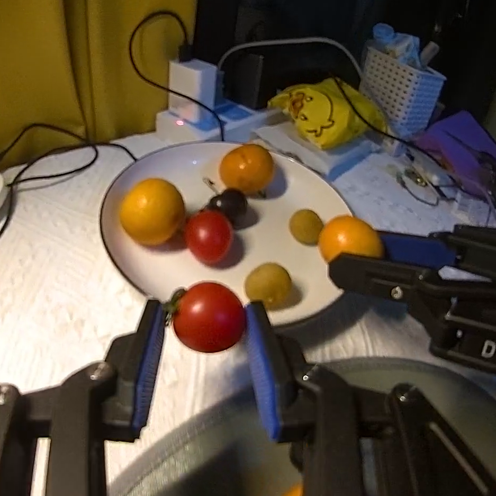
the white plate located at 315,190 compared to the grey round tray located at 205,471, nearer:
grey round tray
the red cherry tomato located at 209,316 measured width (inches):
1.1
